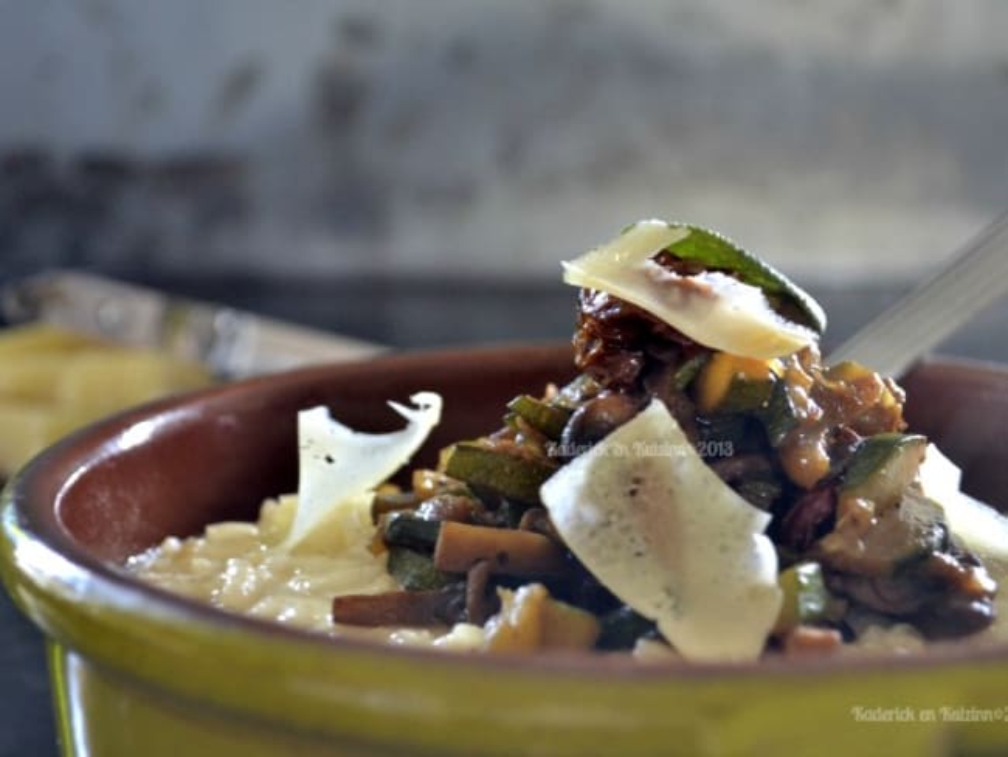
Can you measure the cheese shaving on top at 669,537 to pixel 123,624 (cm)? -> 8.0 cm
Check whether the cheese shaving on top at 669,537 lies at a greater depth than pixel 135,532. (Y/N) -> N
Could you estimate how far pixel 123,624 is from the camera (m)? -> 0.298 m
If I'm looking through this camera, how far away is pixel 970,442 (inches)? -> 17.3 in
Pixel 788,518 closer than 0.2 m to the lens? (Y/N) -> N
